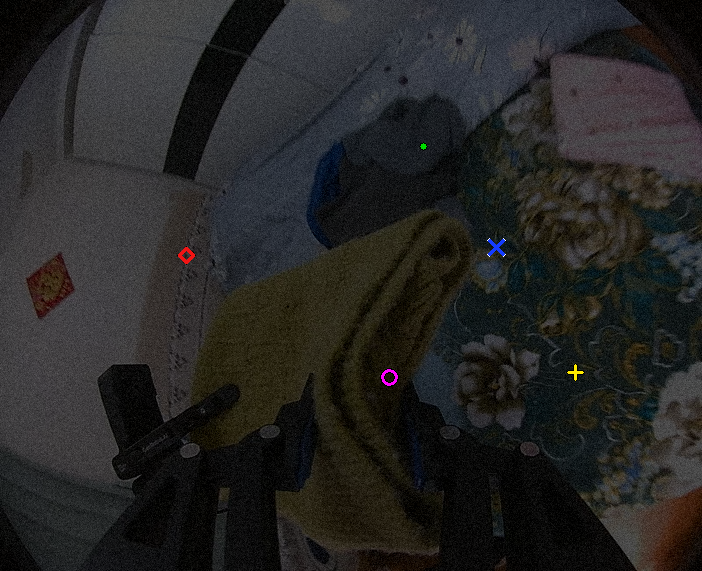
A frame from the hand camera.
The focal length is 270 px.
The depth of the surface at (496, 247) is 42.5 centimeters.
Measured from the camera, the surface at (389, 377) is 9.9 centimeters away.
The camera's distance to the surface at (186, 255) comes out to 127.8 centimeters.
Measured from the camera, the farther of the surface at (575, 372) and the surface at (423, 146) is the surface at (423, 146).
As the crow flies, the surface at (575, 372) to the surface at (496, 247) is 25.4 centimeters.
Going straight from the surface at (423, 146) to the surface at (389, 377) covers 53.4 centimeters.
